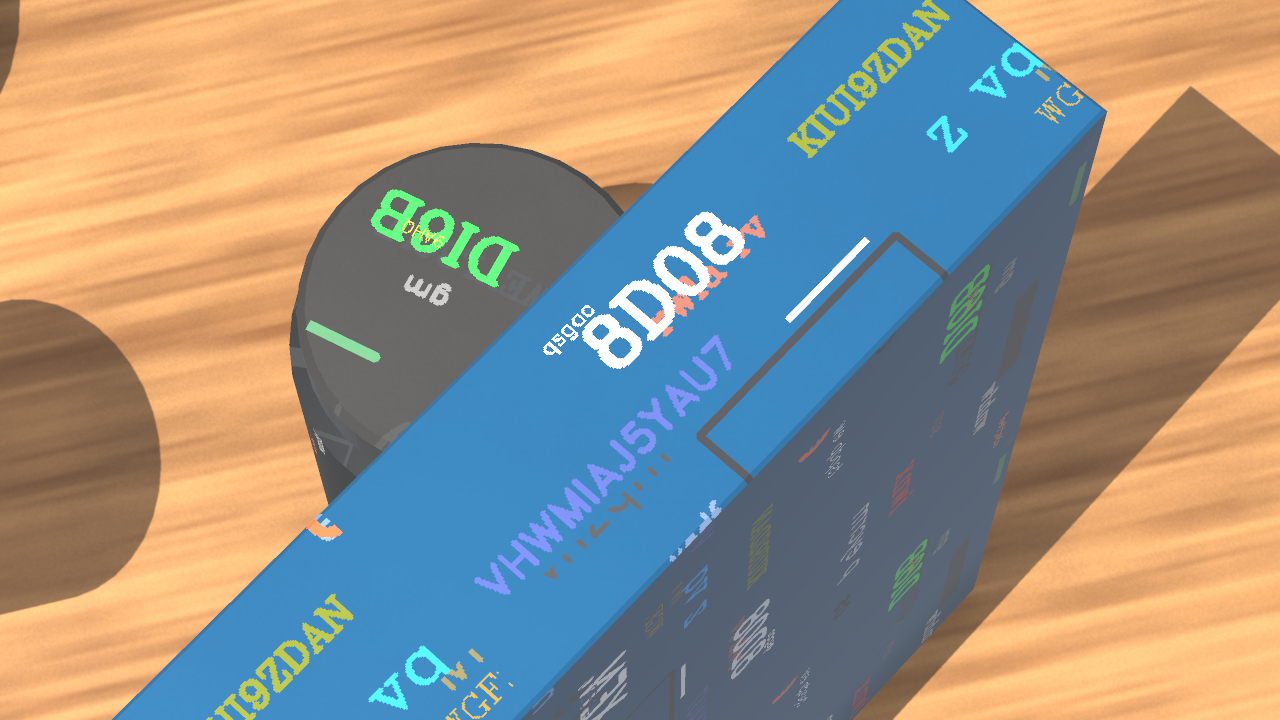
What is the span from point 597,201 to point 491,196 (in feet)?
0.077

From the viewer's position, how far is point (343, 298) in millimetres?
728

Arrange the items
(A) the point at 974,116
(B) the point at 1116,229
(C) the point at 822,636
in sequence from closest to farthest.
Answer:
(A) the point at 974,116 → (C) the point at 822,636 → (B) the point at 1116,229

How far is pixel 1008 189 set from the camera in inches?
22.60

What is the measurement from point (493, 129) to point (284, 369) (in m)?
0.086

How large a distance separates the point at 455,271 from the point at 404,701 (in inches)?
8.05

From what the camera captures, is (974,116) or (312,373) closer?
(974,116)

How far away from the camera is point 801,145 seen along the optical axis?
577 mm

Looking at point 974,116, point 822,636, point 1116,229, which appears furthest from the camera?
point 1116,229

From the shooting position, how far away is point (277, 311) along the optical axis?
2.819 ft

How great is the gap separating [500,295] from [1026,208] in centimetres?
17.7

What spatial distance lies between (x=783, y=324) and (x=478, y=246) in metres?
0.179

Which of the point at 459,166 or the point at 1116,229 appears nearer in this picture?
the point at 459,166

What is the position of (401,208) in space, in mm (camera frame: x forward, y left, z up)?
(736, 53, 34)

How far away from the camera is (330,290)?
729 mm

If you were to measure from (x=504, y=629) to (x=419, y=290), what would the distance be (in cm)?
19.5

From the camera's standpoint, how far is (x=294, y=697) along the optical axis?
0.541 meters

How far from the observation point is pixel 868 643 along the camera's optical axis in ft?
2.492

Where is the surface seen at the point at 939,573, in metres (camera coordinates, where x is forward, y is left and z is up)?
(0.772, -0.069, -0.049)

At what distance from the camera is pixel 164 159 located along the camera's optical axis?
2.873ft

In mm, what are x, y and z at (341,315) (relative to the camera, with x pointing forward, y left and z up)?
(727, 65, 10)

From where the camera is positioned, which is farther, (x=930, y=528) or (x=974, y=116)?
(x=930, y=528)

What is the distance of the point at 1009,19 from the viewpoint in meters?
0.889
